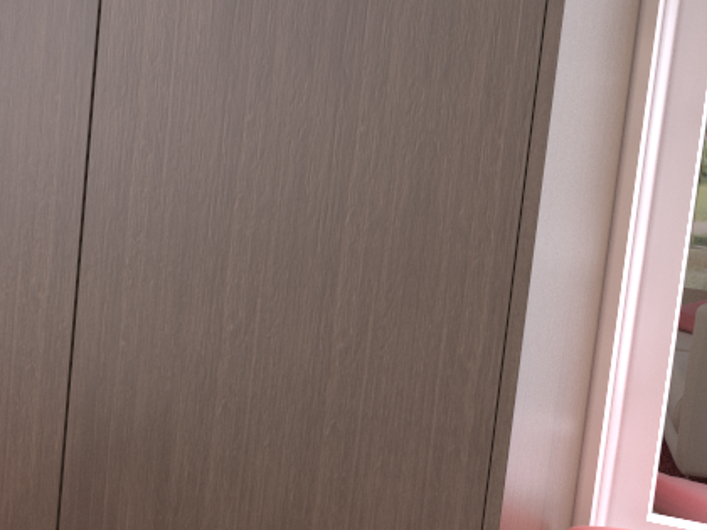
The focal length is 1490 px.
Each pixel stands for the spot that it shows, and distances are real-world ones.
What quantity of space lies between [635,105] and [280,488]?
92 centimetres

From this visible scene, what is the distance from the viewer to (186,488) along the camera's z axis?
2278 mm

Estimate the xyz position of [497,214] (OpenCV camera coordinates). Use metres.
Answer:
(0.19, -0.07, 2.09)

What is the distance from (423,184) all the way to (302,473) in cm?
47

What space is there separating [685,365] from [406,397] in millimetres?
779

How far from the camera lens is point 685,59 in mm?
2675

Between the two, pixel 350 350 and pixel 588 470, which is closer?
pixel 350 350

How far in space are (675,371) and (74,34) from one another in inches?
48.4

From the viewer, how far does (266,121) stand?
2.19 m

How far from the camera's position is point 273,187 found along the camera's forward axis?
2191 millimetres

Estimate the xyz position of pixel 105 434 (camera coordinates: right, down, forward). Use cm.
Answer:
(-39, 27, 232)

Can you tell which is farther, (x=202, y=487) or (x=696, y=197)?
(x=696, y=197)

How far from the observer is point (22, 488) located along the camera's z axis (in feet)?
7.80

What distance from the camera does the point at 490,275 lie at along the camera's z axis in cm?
210

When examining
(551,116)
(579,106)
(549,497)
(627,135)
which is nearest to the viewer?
(551,116)

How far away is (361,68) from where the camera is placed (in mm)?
2134

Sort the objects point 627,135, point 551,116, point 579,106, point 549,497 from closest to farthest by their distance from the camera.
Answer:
point 551,116
point 579,106
point 549,497
point 627,135

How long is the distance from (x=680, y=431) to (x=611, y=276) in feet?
1.07

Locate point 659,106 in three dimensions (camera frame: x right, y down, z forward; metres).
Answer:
(0.52, -0.27, 2.66)

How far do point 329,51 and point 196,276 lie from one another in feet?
1.29

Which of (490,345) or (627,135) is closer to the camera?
(490,345)

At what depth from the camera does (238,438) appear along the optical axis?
7.36 ft

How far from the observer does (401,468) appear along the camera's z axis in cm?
216
